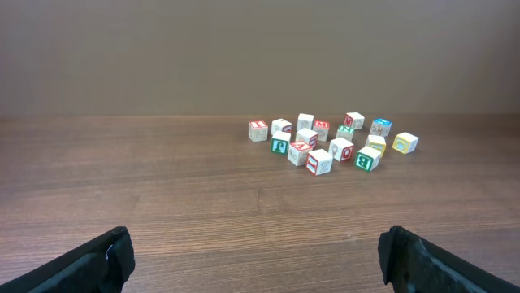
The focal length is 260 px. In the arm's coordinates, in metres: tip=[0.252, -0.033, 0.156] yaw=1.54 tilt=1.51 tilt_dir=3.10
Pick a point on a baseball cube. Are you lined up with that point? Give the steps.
Baseball cube: at (318, 157)
Where the gripper would land if it went straight down: below the picture
Error right in the picture ≈ 0.105 m
Error up in the picture ≈ 0.294 m
Picture right, in the arm's axes = (cos(yaw), sin(yaw)) = (cos(1.54), sin(1.54)) = (0.031, 1.000)
Picture up, in the arm's axes = (-sin(yaw), cos(yaw)) = (-1.000, 0.031)
Move = error right × picture right + error up × picture up = 0.105 × (0.031, 1.000) + 0.294 × (-1.000, 0.031) = (-0.291, 0.114) m
Target = tip + move = (0.252, -0.033) + (-0.291, 0.114) = (-0.039, 0.081) m
Distance to move = √((-0.291)² + 0.114²) = 0.313 m
Lined up (within 0.02 m)? 0.313 ≥ 0.02, so no
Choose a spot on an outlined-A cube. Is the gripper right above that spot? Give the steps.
Outlined-A cube: at (301, 147)
Where the gripper would land if it went straight down: below the picture
Error right in the picture ≈ 0.080 m
Error up in the picture ≈ 0.325 m
Picture right, in the arm's axes = (cos(yaw), sin(yaw)) = (cos(1.54), sin(1.54)) = (0.031, 1.000)
Picture up, in the arm's axes = (-sin(yaw), cos(yaw)) = (-1.000, 0.031)
Move = error right × picture right + error up × picture up = 0.080 × (0.031, 1.000) + 0.325 × (-1.000, 0.031) = (-0.323, 0.090) m
Target = tip + move = (0.252, -0.033) + (-0.323, 0.090) = (-0.071, 0.057) m
Distance to move = √((-0.323)² + 0.090²) = 0.335 m
Lined up (within 0.02 m)? 0.335 ≥ 0.02, so no
